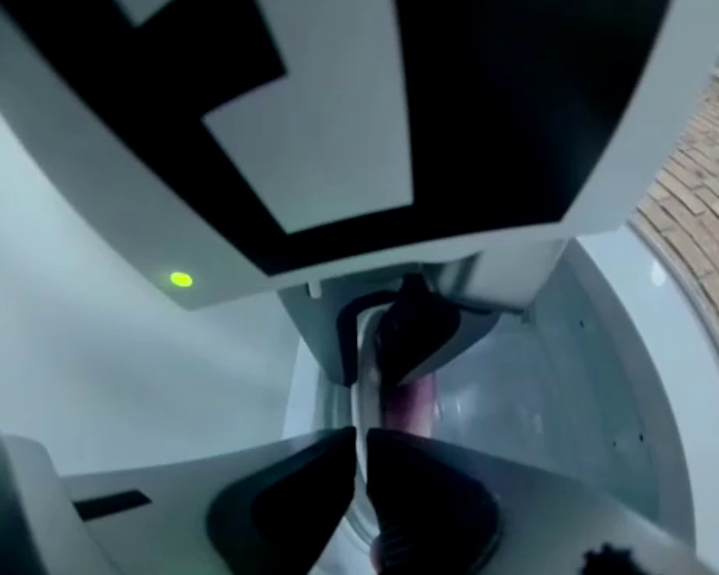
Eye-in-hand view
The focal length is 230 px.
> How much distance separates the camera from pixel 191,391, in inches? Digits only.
4.6
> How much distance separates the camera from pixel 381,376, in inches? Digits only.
5.6
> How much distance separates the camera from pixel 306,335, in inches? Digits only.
4.5
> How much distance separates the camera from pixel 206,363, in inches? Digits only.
5.2
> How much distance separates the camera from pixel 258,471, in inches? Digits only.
1.7
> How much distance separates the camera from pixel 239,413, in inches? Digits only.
5.2
